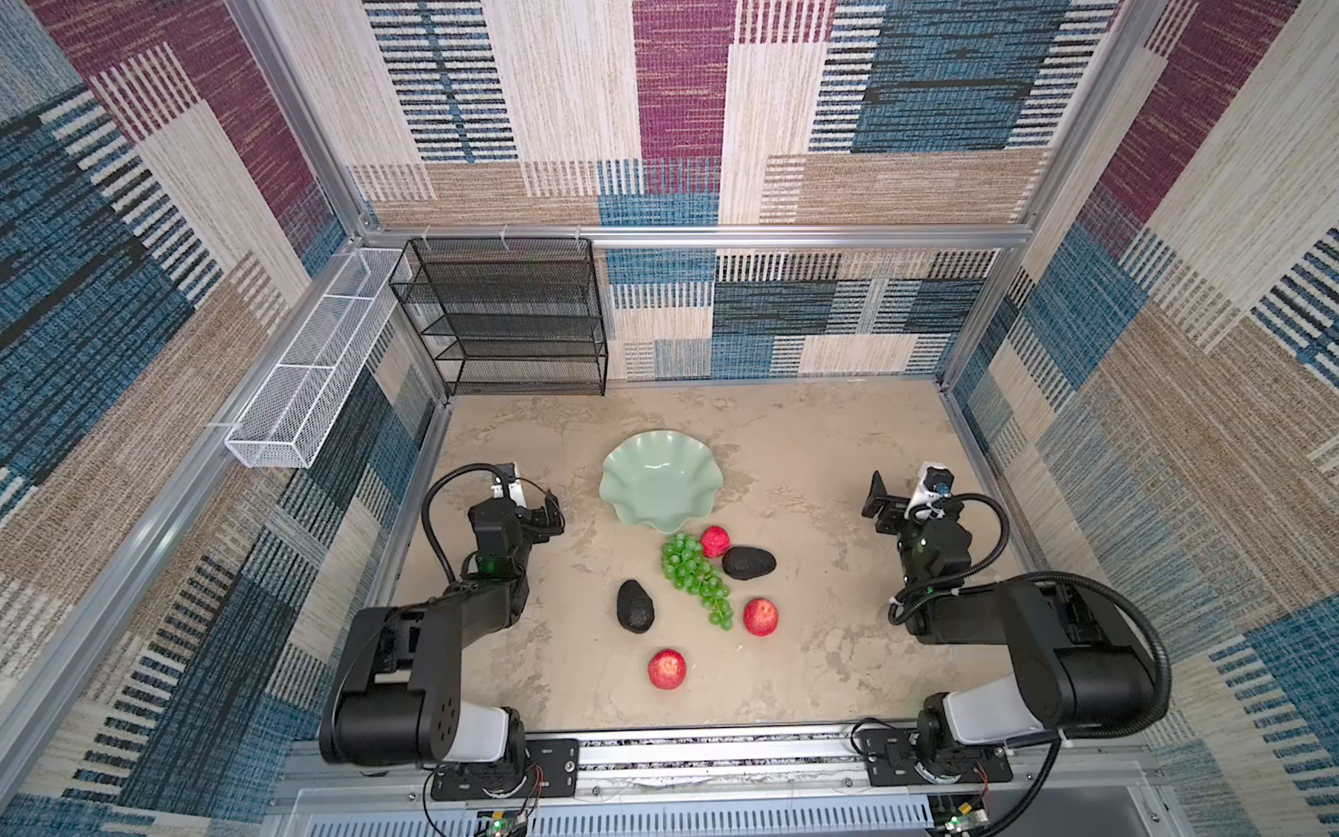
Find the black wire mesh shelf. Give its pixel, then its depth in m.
(496, 315), 1.126 m
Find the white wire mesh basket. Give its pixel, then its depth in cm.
(284, 426), 71.2 cm
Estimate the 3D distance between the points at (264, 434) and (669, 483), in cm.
64.7
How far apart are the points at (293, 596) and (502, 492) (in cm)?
34.7
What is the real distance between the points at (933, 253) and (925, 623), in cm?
70.9
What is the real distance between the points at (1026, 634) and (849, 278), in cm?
77.7
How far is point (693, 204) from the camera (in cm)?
94.2
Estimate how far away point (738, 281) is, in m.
1.077
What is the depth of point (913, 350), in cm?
121.7
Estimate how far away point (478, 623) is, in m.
0.584
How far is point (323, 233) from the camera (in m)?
0.875
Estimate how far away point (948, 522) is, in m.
0.716
